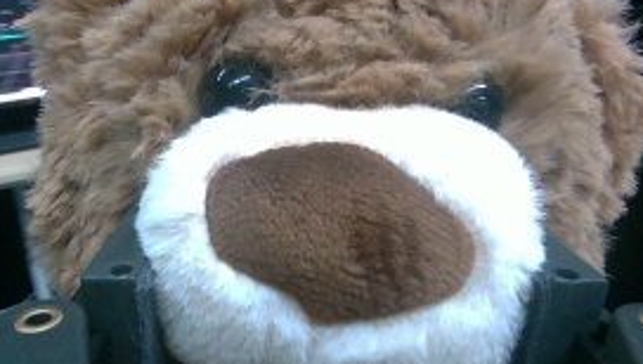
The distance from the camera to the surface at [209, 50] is 94 millimetres.
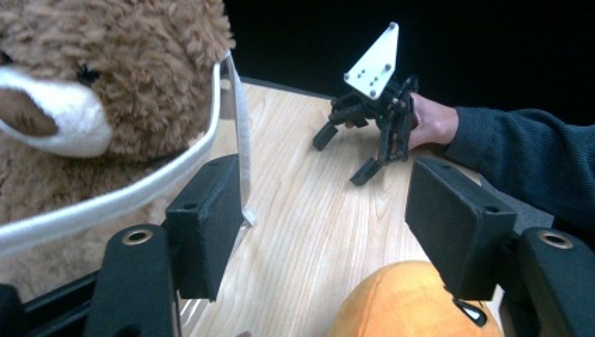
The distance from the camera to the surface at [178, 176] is 113 millimetres.
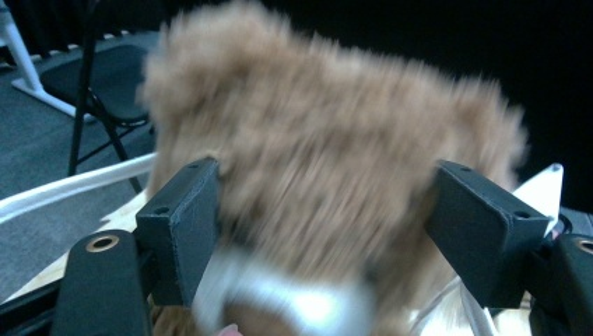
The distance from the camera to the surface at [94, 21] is 621 millimetres.
